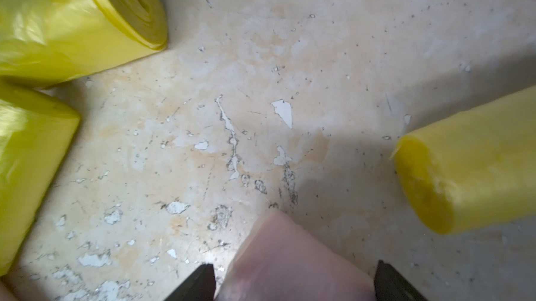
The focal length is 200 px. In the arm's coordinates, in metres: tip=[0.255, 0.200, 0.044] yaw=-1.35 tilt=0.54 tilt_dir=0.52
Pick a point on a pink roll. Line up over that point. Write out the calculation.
Pink roll: at (297, 281)
Where the gripper would land: (290, 275)
Offset right in the picture ≈ 0.005 m
Offset up in the picture ≈ 0.003 m
Picture right, in the arm's axes = (cos(yaw), sin(yaw)) = (cos(-1.35), sin(-1.35)) = (0.219, -0.976)
Picture up, in the arm's axes = (-sin(yaw), cos(yaw)) = (0.976, 0.219)
Move = offset right × picture right + offset up × picture up = 0.005 × (0.219, -0.976) + 0.003 × (0.976, 0.219) = (0.004, -0.004) m
New position = tip + move = (0.255, 0.200) + (0.004, -0.004) = (0.259, 0.196) m
Length of the move = √(0.004² + (-0.004)²) = 0.006 m
Already lined up (within 0.02 m)? 0.006 < 0.02, so yes
